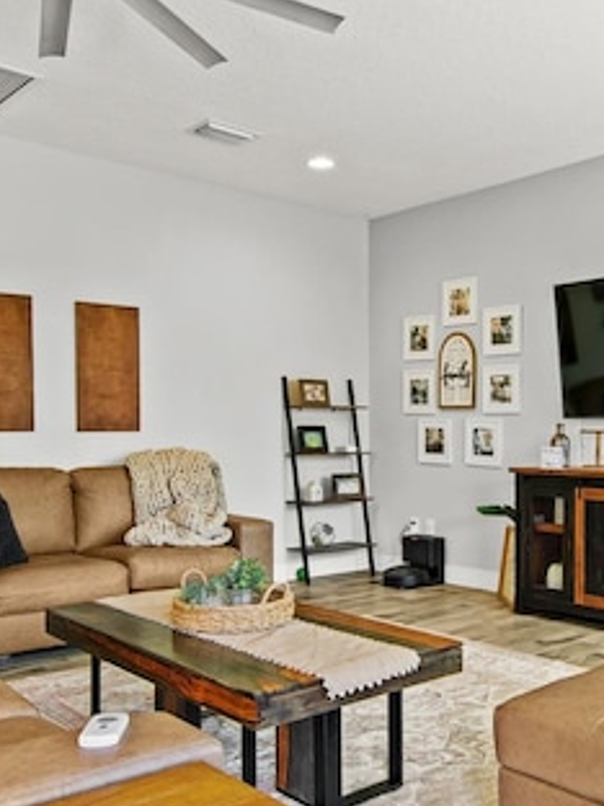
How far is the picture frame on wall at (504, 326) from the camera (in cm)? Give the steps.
Edge pixels: (502, 306), (502, 354)
True span ≈ 33.6 cm
Apparent span = 354 − 306 = 48 px
Focal length ≈ 870 px
Distance = focal length × true span ÷ apparent span = 870 × 33.6 ÷ 48 = 609.0 cm
